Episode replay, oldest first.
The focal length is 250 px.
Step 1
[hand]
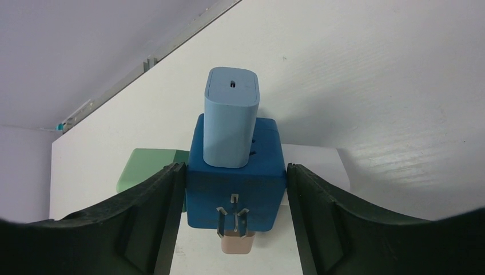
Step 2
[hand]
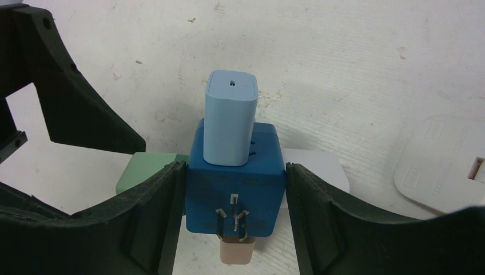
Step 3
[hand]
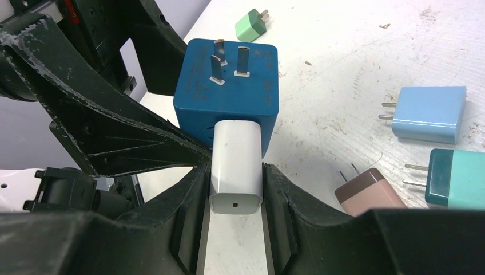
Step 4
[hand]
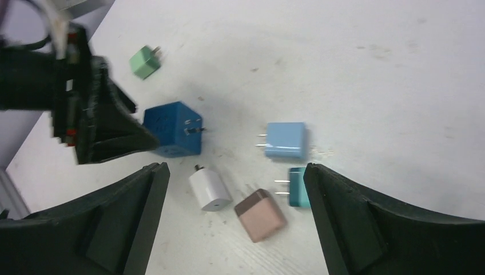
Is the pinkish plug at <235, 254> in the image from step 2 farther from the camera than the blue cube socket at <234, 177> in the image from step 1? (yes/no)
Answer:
Yes
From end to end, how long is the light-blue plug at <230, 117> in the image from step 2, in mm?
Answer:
54 mm
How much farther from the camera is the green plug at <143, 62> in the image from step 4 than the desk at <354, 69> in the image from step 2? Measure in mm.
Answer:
203 mm
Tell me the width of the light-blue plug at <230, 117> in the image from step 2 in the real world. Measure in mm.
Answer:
26 mm
